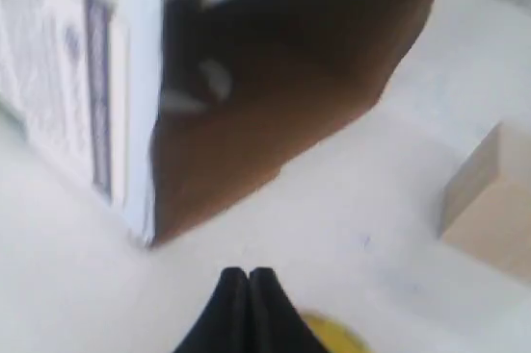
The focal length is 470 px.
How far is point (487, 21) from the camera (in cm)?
55.2
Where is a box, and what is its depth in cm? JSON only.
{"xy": [275, 55], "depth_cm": 36.7}
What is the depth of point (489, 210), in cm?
24.1
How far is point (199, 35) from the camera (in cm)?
36.2
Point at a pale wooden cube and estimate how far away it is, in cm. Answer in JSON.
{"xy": [497, 197], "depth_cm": 23.6}
